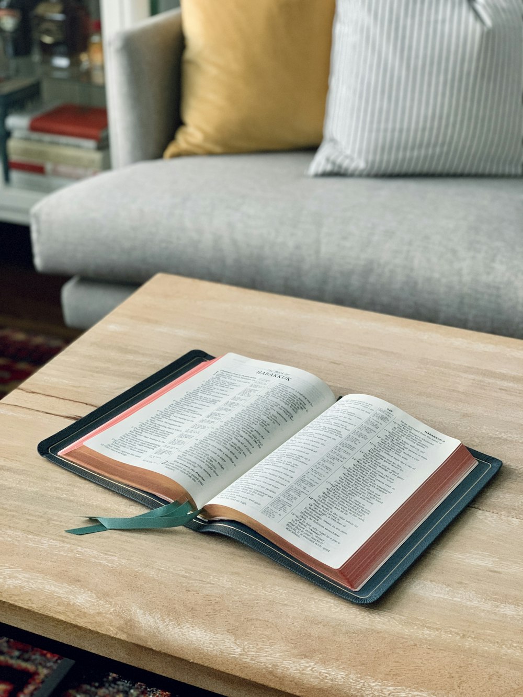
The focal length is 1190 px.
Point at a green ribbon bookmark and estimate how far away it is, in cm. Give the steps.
Pixel: (144, 519)
Endpoints: (66, 530), (200, 511)
Size in the image = √((200 − 66)² + (530 − 511)²) = 135 px
Physical size ≈ 11.8 cm
Distance = focal length × physical size ÷ size in the image = 1190 × 11.8 ÷ 135 = 104.0 cm
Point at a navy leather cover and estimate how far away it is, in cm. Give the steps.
Pixel: (244, 531)
Endpoints: (49, 437), (429, 541)
Size in the image = √((429 − 49)² + (541 − 437)²) = 394 px
Physical size ≈ 35.6 cm
Distance = focal length × physical size ÷ size in the image = 1190 × 35.6 ÷ 394 = 107.5 cm
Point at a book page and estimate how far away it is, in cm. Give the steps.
Pixel: (217, 422)
Endpoints: (95, 452), (328, 387)
Size in the image = √((328 − 95)² + (452 − 387)²) = 242 px
Physical size ≈ 23.3 cm
Distance = focal length × physical size ÷ size in the image = 1190 × 23.3 ÷ 242 = 114.6 cm
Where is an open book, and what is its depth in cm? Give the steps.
Pixel: (280, 464)
Endpoints: (43, 443), (482, 484)
Size in the image = √((482 − 43)² + (484 − 443)²) = 441 px
Physical size ≈ 40.8 cm
Distance = focal length × physical size ÷ size in the image = 1190 × 40.8 ÷ 441 = 110.1 cm
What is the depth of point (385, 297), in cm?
170.3
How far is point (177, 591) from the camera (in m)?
0.976
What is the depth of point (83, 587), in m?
0.978
